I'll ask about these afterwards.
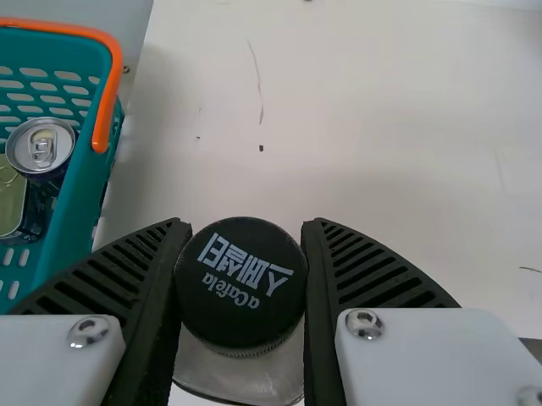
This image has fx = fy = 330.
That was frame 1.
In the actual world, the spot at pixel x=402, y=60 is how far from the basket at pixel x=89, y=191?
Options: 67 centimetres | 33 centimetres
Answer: 33 centimetres
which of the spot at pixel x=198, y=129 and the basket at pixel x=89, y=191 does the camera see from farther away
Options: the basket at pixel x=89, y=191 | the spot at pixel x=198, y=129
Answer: the spot at pixel x=198, y=129
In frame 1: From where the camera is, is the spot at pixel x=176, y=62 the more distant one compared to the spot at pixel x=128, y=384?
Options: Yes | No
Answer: Yes
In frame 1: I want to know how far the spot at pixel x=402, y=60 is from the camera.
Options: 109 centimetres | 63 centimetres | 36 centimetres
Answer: 36 centimetres
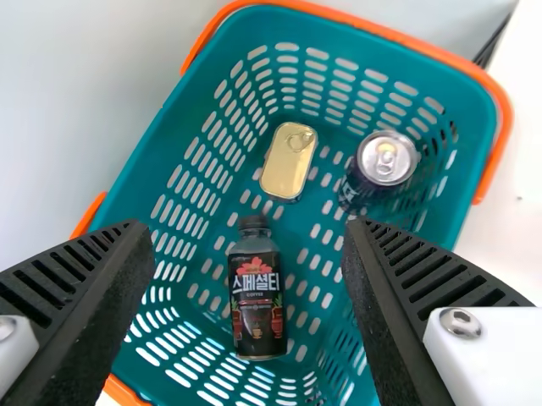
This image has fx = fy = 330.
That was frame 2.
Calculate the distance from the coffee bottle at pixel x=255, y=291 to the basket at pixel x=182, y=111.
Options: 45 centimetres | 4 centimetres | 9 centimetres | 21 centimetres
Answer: 21 centimetres
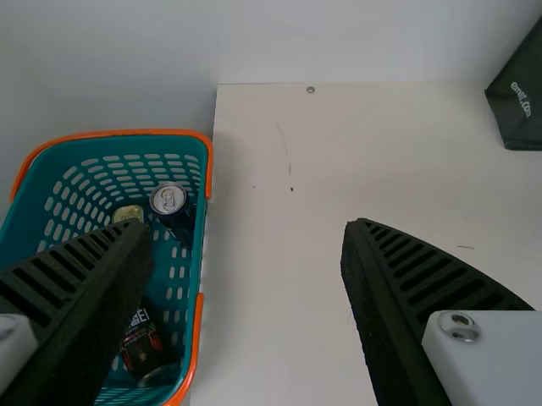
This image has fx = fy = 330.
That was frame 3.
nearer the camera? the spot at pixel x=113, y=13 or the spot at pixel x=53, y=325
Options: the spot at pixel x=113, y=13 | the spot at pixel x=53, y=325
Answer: the spot at pixel x=53, y=325
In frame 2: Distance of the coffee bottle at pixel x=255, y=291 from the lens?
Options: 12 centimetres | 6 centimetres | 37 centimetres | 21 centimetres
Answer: 37 centimetres
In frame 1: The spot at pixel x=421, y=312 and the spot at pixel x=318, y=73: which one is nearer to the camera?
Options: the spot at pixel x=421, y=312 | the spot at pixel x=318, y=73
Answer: the spot at pixel x=421, y=312
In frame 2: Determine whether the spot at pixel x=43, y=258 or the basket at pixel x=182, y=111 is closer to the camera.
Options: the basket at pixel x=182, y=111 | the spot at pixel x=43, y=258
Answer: the spot at pixel x=43, y=258
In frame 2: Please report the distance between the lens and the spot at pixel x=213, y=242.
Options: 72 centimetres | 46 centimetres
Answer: 46 centimetres
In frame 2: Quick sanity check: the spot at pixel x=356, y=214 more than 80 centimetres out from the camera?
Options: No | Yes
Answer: No
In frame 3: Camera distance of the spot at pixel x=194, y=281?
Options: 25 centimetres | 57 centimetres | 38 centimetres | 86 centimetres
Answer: 38 centimetres
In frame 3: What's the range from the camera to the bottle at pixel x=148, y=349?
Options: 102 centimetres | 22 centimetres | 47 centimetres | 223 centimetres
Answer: 47 centimetres
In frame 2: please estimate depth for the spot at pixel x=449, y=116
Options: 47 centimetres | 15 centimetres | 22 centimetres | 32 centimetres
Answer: 32 centimetres
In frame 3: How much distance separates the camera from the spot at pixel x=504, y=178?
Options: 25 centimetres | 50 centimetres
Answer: 50 centimetres
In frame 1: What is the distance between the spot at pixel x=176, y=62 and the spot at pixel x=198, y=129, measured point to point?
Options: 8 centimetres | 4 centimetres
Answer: 8 centimetres
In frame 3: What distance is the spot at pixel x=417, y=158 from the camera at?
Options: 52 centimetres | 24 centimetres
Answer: 52 centimetres
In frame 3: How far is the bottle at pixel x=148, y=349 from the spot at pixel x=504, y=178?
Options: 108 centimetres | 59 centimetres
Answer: 59 centimetres
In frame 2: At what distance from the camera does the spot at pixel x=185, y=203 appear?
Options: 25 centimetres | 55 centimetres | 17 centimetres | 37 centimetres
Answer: 37 centimetres
